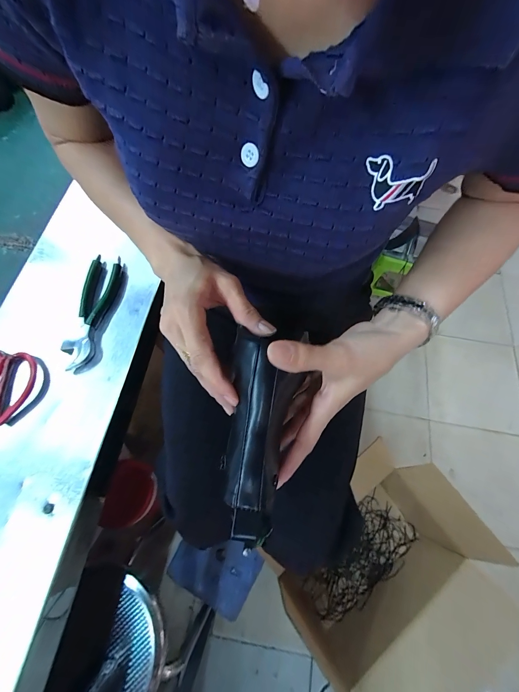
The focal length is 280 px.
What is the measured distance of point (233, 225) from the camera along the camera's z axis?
0.203 metres

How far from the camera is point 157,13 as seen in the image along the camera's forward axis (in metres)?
0.139

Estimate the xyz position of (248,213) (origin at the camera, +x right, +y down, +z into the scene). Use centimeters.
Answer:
(-0.8, -9.5, 19.8)

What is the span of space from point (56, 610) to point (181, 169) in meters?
0.481

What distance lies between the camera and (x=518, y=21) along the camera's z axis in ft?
0.378

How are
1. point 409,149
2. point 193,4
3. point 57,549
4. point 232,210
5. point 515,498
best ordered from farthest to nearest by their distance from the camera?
point 515,498
point 57,549
point 232,210
point 409,149
point 193,4

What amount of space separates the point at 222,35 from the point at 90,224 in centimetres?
56.8

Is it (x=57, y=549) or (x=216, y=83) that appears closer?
(x=216, y=83)

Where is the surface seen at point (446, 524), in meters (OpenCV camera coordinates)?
(0.544, 0.521, 0.808)

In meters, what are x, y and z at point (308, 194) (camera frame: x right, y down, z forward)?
(0.032, -0.100, 0.182)

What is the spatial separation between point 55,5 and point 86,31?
0.014 meters

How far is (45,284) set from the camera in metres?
0.496

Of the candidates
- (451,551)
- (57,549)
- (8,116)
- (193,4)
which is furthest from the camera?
(451,551)

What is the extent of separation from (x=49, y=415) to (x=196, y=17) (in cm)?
42.4

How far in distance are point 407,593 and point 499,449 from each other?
2.357ft

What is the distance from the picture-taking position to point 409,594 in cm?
79.7

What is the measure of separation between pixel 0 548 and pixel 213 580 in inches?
23.00

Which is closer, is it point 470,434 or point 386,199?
point 386,199

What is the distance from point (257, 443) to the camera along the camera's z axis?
206 millimetres

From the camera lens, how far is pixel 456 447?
1164 mm

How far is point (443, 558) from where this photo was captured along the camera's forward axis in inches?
31.99

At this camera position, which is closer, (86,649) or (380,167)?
(380,167)

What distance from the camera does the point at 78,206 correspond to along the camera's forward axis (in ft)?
1.810
